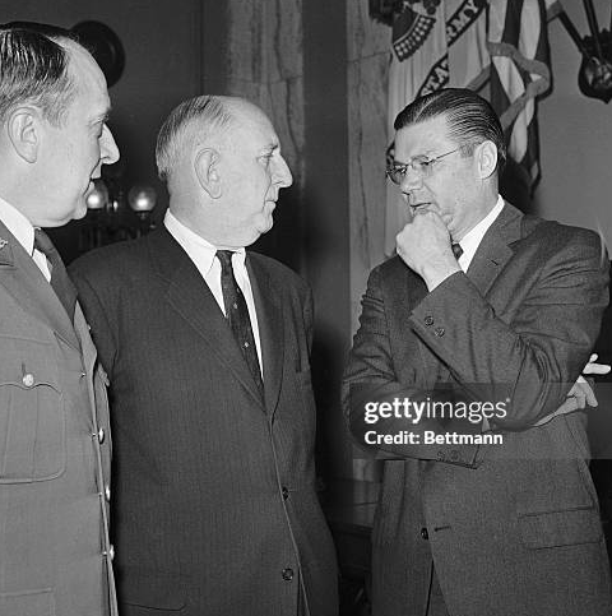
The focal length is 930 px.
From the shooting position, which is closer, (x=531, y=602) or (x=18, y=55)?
(x=18, y=55)

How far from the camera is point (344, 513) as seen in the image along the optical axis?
4.09 m

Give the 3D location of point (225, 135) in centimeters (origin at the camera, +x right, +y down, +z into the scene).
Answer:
(-18, -39, 208)

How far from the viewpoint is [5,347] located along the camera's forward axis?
1344mm

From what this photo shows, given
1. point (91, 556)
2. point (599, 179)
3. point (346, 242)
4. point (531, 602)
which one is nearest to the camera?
point (91, 556)

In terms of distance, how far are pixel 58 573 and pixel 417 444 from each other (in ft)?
2.65

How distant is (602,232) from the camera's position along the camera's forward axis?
14.8 ft

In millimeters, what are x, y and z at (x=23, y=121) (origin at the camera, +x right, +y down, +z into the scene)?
(-448, -295, 1462)

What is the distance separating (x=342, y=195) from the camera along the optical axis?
18.0 ft

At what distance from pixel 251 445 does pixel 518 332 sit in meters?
0.59

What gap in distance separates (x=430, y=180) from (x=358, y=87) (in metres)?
3.49

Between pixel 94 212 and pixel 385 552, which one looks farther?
pixel 94 212

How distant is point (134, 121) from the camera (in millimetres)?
5530

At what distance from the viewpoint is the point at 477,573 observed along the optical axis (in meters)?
1.84

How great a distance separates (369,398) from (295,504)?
0.93 ft

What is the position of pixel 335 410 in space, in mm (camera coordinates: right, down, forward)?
(175, 597, 5479)

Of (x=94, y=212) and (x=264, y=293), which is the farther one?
(x=94, y=212)

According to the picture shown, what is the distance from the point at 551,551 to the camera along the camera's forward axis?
183 centimetres

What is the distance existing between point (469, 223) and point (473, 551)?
699 millimetres

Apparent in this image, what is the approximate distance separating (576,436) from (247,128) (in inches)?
38.4

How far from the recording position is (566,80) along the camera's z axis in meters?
4.66

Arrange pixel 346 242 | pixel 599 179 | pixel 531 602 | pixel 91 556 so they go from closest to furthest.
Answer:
1. pixel 91 556
2. pixel 531 602
3. pixel 599 179
4. pixel 346 242

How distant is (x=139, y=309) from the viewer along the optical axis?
1.97 meters
